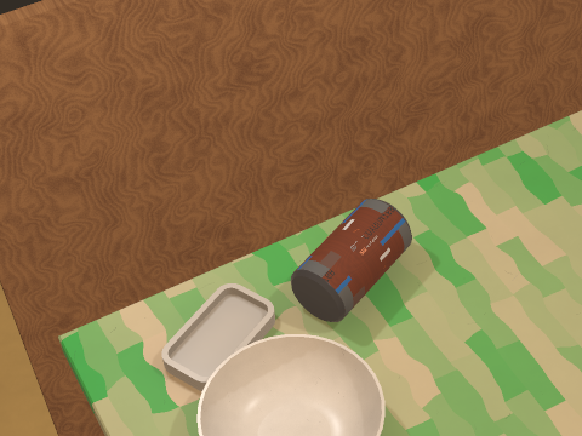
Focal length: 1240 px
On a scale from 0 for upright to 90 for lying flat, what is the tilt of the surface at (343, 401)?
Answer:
about 55 degrees
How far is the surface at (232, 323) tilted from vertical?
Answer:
about 90 degrees
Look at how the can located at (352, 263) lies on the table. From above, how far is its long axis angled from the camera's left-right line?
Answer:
about 52 degrees
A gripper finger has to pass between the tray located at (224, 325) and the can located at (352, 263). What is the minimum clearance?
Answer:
about 2.3 centimeters
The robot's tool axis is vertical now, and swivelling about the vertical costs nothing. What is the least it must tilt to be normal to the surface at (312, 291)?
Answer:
about 90 degrees
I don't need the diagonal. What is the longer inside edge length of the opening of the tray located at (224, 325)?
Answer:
about 10.1 centimeters
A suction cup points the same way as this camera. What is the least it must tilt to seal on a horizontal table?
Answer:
about 42 degrees
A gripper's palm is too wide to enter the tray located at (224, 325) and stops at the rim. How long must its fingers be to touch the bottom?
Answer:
about 1.0 centimeters
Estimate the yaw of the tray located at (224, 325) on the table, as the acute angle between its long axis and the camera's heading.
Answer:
about 40 degrees
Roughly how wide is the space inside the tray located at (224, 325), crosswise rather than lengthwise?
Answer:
about 5.4 centimeters
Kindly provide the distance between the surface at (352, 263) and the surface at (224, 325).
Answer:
about 14.1 centimeters
